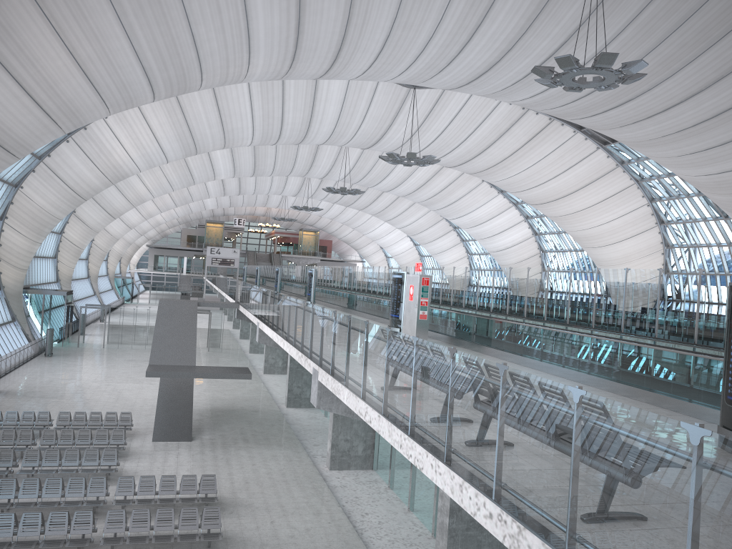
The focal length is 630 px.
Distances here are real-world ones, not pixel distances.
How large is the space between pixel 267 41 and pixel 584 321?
1820cm

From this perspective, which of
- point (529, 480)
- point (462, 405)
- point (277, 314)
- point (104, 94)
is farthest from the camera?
point (104, 94)

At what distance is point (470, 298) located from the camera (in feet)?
65.7

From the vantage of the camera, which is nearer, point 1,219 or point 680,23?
point 680,23

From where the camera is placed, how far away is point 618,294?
13.1 meters

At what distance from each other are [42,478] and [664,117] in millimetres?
31927

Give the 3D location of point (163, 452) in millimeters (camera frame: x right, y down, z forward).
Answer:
(-7105, 6253, 22225)

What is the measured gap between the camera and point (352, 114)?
144 feet

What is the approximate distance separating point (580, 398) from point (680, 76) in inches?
1204

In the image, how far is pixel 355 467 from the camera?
22078 mm

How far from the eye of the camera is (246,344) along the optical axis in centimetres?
5680

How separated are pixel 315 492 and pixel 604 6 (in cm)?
2205

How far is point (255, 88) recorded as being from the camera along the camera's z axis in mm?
39936

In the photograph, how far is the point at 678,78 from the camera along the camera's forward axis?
29.6 meters

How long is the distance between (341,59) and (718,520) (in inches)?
1110

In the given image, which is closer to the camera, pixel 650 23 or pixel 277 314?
pixel 277 314

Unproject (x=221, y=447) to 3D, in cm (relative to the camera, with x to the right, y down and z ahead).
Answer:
(-535, 638, 2342)

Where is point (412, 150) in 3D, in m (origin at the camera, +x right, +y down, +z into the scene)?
(3.68, -9.76, 49.89)

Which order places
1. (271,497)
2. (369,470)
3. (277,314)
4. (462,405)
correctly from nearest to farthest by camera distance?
1. (462,405)
2. (277,314)
3. (271,497)
4. (369,470)

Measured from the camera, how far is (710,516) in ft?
9.52

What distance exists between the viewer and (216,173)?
62.2 meters

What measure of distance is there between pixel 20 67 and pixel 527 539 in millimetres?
23970

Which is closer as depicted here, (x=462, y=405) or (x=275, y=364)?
(x=462, y=405)
